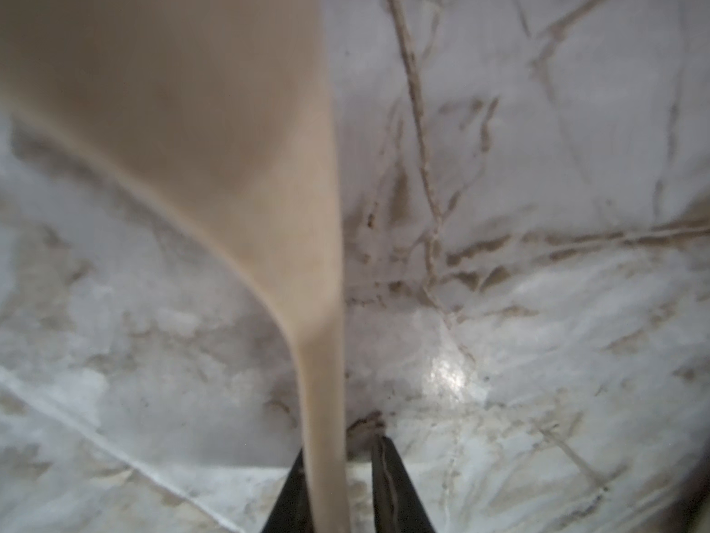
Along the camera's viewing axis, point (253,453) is 8.9 centimetres out.
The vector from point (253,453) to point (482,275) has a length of 8.1 centimetres.
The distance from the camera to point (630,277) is 8.1 centimetres.
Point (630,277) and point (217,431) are 12.0 centimetres apart.
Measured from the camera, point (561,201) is 7.6 centimetres away.
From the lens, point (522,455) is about 9.3 centimetres away.
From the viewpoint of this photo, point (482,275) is 7.9 centimetres away.
